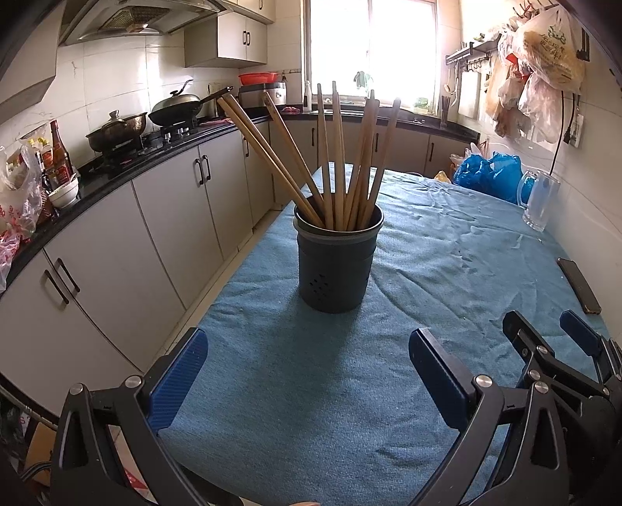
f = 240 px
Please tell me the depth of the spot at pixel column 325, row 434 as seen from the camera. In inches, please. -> 5.9
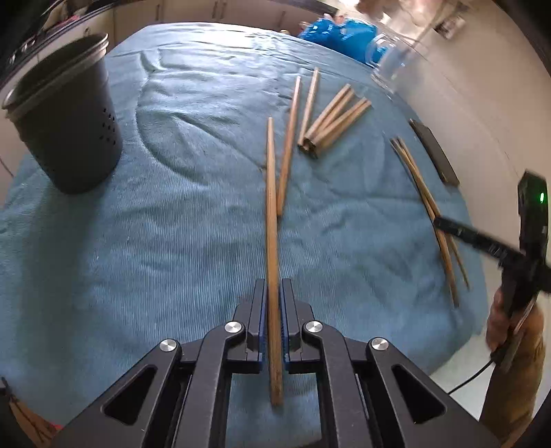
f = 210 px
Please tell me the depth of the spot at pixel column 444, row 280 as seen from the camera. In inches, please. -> 7.5
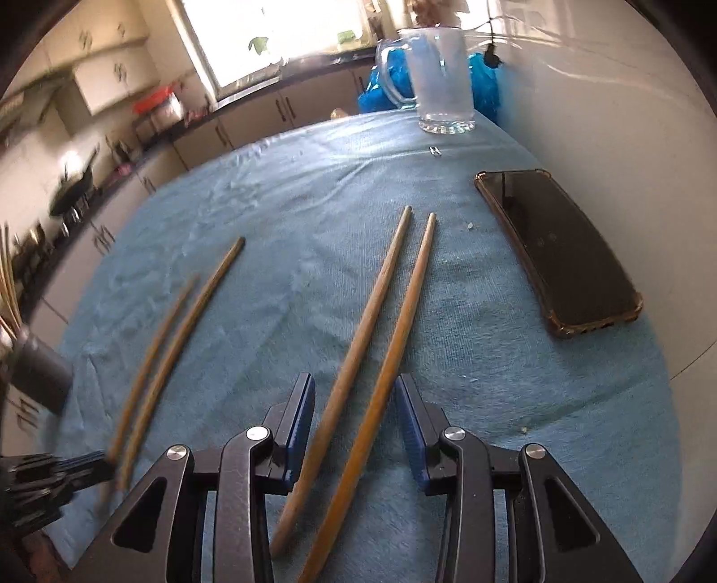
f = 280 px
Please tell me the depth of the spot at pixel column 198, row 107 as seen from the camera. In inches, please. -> 52.5
